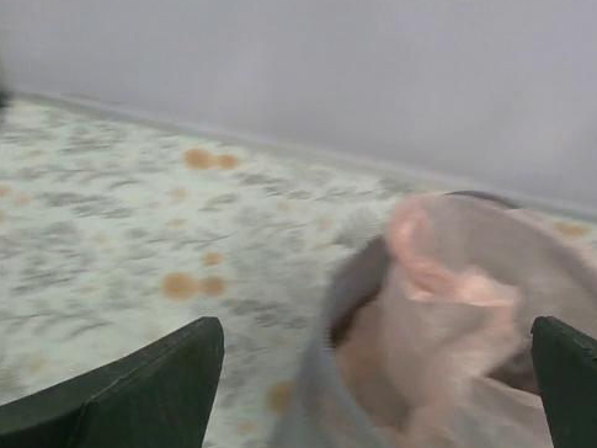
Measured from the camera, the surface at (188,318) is 63cm away.
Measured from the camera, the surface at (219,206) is 73cm away.
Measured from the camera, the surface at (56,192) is 69cm away.
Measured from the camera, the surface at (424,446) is 30cm away.
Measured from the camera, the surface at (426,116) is 76cm away.
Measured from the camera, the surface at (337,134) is 80cm away.
